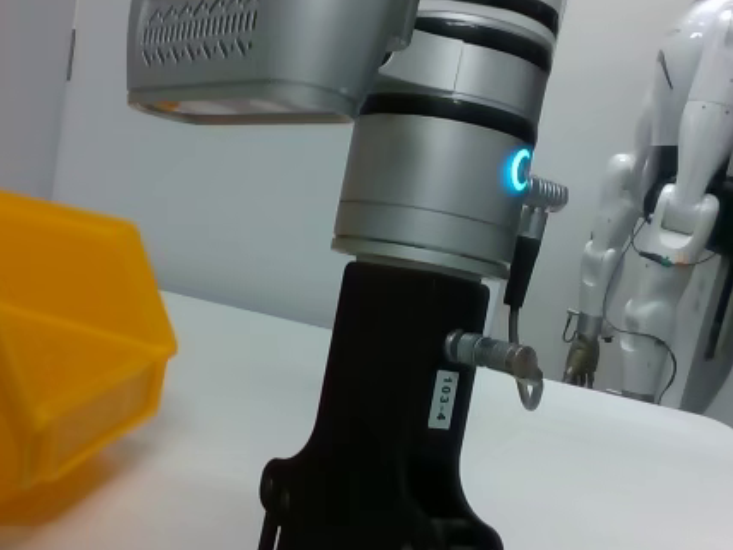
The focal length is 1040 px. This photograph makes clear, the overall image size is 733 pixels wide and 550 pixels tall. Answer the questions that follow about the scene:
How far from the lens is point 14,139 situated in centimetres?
83.9

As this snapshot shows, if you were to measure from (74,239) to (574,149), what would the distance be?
222.6cm

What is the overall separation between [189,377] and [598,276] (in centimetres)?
191.9

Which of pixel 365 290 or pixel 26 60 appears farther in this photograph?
pixel 26 60

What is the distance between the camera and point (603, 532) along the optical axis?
577mm

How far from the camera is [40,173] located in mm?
900

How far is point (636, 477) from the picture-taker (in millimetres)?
670

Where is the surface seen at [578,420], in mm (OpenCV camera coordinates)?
(150, 104, 757)

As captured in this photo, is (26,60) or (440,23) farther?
(26,60)

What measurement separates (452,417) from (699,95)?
1.809 metres

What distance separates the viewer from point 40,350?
54.7cm

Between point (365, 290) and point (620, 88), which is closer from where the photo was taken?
point (365, 290)

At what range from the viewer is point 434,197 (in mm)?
270

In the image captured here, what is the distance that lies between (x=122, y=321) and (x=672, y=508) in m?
0.340

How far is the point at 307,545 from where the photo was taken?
0.919ft

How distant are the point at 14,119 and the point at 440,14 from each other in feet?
2.098

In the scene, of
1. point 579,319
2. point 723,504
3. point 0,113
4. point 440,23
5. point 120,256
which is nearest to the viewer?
point 440,23

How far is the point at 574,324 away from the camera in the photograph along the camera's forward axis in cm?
261.2

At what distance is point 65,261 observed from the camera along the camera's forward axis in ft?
1.783

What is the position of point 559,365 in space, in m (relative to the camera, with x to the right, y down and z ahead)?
(0.494, 0.235, 2.735)

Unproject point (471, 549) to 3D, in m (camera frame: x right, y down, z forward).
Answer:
(0.026, 0.069, 0.267)

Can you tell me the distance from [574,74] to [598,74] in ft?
0.184

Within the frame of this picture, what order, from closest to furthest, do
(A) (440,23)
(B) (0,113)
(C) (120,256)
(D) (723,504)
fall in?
1. (A) (440,23)
2. (C) (120,256)
3. (D) (723,504)
4. (B) (0,113)
